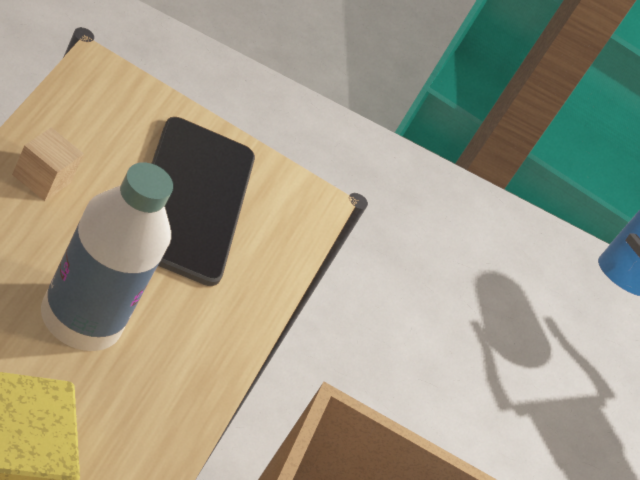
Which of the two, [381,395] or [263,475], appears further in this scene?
[381,395]

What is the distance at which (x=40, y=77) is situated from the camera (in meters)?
1.932

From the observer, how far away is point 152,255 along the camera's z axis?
110.9 centimetres

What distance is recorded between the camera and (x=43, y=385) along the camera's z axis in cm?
109.0

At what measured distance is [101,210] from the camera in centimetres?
110.2

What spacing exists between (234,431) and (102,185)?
0.501m

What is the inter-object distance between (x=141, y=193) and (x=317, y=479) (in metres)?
0.539

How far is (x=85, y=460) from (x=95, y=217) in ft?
0.496

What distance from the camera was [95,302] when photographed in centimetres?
113.0

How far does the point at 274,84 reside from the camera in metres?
2.086

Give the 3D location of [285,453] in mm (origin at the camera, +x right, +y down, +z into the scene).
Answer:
(-28, 176, 1466)

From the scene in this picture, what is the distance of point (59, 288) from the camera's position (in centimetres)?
114.3

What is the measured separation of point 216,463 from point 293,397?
130 millimetres

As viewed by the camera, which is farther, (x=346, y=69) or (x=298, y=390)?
(x=346, y=69)

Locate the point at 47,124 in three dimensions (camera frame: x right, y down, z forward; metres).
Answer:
(-0.198, -0.084, 1.289)

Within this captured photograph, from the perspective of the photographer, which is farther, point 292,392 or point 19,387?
point 292,392

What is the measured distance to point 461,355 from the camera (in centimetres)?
191.1
